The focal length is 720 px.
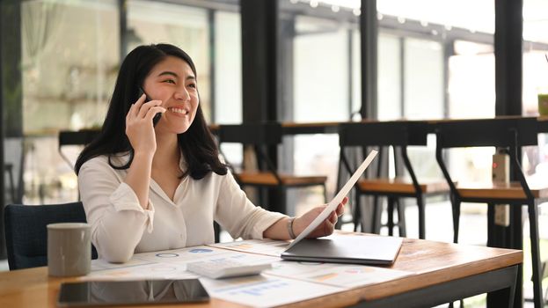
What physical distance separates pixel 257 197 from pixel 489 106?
1923mm

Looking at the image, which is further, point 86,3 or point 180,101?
point 86,3

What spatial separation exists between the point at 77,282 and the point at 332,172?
433 centimetres

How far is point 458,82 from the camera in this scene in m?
4.81

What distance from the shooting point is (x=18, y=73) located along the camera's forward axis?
607 cm

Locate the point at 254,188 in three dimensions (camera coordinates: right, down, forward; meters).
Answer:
(-0.15, 0.27, 5.60)

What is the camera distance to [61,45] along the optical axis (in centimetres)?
616

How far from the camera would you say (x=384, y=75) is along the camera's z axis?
5.30 metres

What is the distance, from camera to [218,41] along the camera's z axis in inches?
246

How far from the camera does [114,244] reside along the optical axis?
5.24 feet

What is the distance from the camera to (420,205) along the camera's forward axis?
12.4 ft

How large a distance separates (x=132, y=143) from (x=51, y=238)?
0.44m

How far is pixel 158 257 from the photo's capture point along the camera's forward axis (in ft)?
5.45

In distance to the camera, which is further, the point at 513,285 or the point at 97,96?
the point at 97,96

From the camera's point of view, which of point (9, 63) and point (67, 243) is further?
point (9, 63)

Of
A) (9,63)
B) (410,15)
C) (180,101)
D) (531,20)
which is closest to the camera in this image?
(180,101)

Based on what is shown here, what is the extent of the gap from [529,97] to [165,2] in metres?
3.26

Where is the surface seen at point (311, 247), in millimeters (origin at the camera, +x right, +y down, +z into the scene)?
(88, 219, 1682)

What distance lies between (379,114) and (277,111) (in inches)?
35.7

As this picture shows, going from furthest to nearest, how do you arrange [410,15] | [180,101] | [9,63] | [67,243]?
[9,63] > [410,15] > [180,101] > [67,243]

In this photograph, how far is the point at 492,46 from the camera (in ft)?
14.8

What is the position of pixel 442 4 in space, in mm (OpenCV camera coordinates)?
(1157, -1021, 4934)

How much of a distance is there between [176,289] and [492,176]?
305cm
